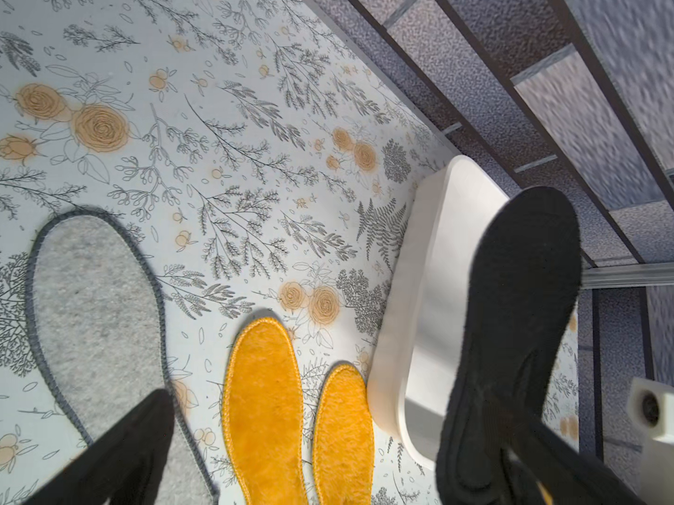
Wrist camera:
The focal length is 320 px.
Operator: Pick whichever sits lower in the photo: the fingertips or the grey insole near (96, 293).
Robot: In the photo, the fingertips appear lower than the grey insole near (96, 293).
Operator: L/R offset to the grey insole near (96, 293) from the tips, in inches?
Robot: The arm's lateral step to align the jaws with the grey insole near (96, 293) is 6.6 inches left.
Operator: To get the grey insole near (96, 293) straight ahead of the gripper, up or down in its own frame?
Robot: For pointing at the grey insole near (96, 293), the required vertical shift in the gripper frame is down.
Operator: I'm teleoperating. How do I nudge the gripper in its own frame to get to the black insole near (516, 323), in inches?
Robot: Using the gripper's own axes, the move from the fingertips to the black insole near (516, 323) is 5.6 inches right, 3.0 inches down and 4.4 inches forward.
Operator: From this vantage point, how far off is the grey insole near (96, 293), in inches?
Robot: The distance between the camera and the grey insole near (96, 293) comes out to 9.2 inches.
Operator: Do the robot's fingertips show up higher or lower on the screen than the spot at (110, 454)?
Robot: The robot's fingertips are higher in the frame.
